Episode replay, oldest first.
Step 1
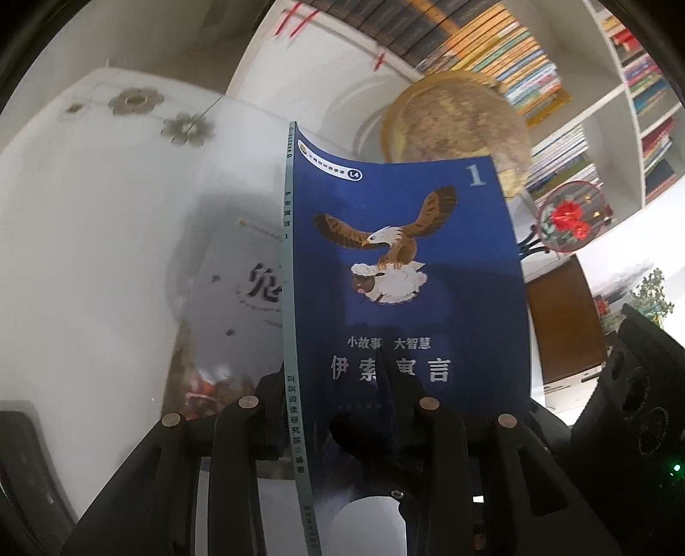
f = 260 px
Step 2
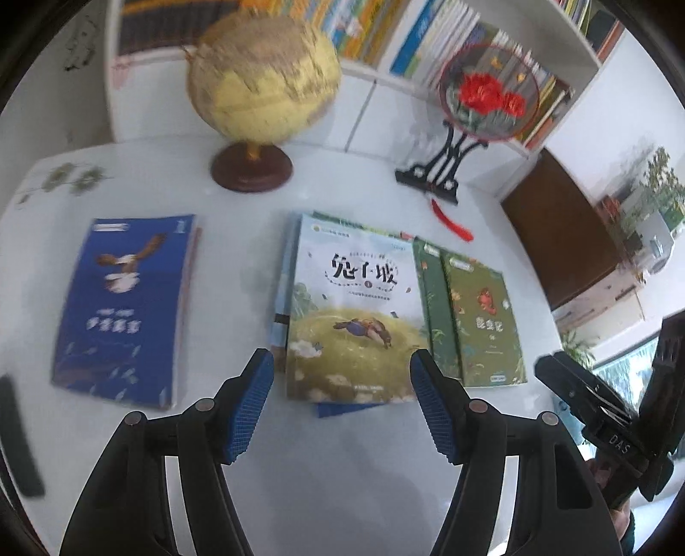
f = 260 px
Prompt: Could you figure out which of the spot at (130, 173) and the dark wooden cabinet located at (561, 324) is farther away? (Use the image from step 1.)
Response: The dark wooden cabinet located at (561, 324).

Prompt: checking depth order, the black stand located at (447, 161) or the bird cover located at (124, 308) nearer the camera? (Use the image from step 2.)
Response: The bird cover.

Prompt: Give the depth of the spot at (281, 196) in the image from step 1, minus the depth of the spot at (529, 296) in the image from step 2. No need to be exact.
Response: -8 inches.

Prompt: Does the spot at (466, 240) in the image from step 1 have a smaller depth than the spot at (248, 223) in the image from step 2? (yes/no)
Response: Yes.

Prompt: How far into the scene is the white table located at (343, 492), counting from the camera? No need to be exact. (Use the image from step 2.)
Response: 8 inches.

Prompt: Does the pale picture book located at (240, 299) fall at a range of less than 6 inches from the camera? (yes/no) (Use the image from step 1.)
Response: No.

